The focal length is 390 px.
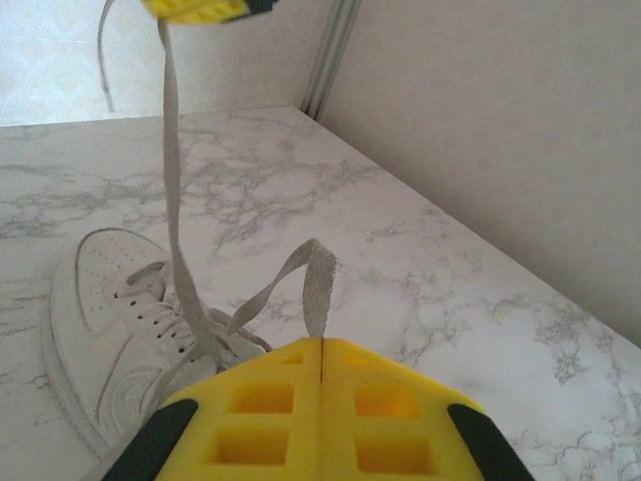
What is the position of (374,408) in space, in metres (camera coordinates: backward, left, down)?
(-0.073, -0.010, 0.032)

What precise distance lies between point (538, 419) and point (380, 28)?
62.5cm

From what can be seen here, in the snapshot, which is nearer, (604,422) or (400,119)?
(604,422)

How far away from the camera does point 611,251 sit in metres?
0.553

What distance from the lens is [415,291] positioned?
1.481 ft

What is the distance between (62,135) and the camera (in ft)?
1.492

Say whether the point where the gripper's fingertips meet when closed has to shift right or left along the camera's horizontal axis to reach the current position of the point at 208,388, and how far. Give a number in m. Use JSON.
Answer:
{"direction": "left", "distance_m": 0.020}

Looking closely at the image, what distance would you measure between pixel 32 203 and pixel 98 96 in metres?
0.193

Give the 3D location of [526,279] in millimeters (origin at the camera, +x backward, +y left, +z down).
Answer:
(-557, -296, 58)

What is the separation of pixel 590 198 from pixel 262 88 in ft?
1.782

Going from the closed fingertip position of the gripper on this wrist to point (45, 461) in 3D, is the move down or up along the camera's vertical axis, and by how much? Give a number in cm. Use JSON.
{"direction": "down", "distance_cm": 9.7}

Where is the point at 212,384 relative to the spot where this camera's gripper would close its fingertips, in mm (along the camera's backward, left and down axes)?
(25, 20, -4)

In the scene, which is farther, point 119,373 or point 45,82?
point 45,82

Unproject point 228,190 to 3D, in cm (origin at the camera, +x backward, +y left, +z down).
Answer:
(-48.1, 11.1, -5.9)

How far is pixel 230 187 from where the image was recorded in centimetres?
48.7

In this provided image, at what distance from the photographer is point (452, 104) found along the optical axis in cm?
63.5

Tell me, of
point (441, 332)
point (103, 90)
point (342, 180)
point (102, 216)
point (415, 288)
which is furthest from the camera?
point (342, 180)

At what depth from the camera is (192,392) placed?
0.068 meters

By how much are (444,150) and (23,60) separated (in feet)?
1.918

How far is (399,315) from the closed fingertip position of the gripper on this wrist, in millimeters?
330

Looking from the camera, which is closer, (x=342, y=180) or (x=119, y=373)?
(x=119, y=373)

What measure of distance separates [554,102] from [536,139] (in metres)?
0.054

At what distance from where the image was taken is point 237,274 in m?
0.380

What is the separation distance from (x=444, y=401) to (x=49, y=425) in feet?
0.865

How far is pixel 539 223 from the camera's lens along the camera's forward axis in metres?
0.604

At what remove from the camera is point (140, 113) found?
544 millimetres

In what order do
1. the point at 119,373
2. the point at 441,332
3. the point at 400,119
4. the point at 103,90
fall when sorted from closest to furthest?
1. the point at 119,373
2. the point at 441,332
3. the point at 103,90
4. the point at 400,119
